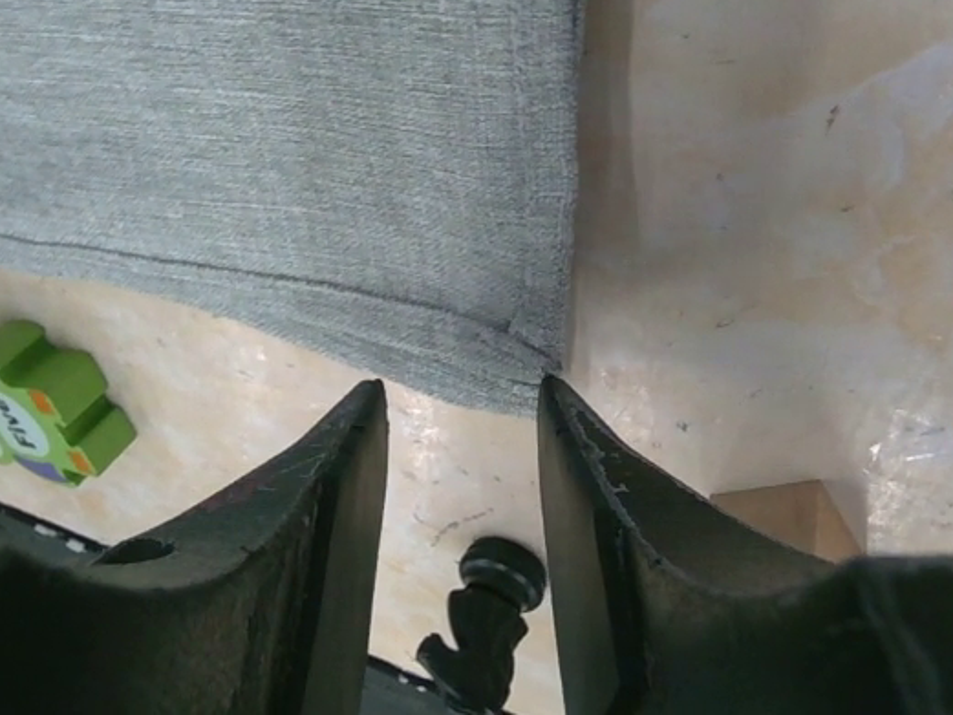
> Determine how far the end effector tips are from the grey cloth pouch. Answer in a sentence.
The separation between the fingertips and the grey cloth pouch measures 0.086 m.
